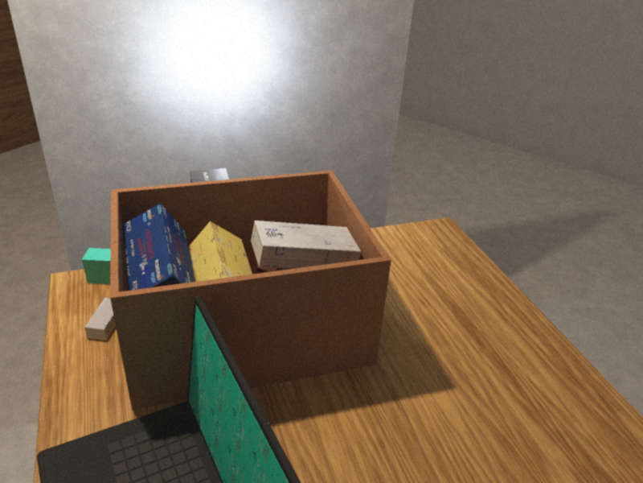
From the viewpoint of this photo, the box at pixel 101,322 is 100.6 centimeters away.
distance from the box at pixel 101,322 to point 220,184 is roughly 31.6 centimeters
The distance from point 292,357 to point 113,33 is 84.4 centimeters.
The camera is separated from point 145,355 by 83.5 centimeters.
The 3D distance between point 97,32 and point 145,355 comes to 79.3 centimeters.
